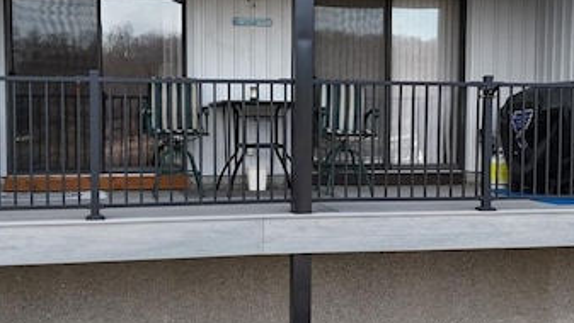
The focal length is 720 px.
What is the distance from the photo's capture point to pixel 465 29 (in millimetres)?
7033

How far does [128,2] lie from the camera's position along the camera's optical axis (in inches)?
254

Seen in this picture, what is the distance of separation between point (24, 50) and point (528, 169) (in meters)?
4.43

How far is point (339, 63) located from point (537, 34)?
1.94 metres

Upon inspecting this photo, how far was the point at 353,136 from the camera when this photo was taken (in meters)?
5.99

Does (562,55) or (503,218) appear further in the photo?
(562,55)

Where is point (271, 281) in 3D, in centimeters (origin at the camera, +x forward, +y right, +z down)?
(568, -12, 95)

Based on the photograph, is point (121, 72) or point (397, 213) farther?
point (121, 72)

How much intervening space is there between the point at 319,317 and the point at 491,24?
336 cm

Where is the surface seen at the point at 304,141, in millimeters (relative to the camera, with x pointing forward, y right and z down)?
(4454, 106, -122)

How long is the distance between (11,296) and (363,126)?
3057mm

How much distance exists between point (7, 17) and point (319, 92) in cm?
284

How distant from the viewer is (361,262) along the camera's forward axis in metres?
5.80

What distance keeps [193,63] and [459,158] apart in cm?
272

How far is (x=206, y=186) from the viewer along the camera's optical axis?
6.29 m

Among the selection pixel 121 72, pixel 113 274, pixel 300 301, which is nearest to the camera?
pixel 300 301

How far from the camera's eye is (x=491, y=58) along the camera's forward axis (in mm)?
7002

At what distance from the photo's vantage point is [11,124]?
20.4 ft

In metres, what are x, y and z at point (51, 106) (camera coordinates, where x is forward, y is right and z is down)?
(6.32, -2.08, -0.49)

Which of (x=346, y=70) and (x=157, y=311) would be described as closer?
(x=157, y=311)

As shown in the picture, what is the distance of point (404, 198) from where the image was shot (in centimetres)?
493

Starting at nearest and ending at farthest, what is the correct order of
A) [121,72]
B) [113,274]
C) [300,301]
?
[300,301] → [113,274] → [121,72]

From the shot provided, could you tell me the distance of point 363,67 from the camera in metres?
7.00
